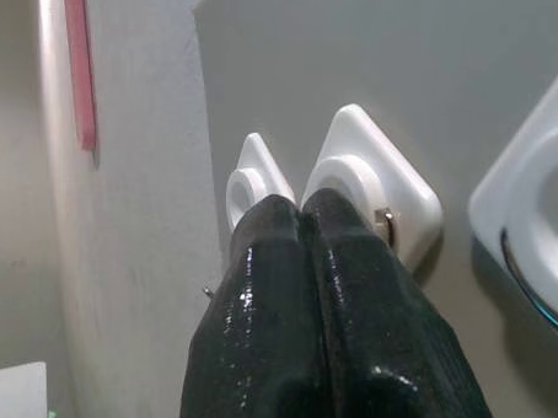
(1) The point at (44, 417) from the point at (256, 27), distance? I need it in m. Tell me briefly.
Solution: Around 0.860 metres.
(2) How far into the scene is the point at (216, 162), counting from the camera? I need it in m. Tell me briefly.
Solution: Somewhere near 0.216 metres.
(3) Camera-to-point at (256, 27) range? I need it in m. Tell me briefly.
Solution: Its depth is about 0.169 metres.
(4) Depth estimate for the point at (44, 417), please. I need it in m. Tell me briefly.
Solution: I'd say 0.825 metres.
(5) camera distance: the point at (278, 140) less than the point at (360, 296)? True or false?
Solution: False
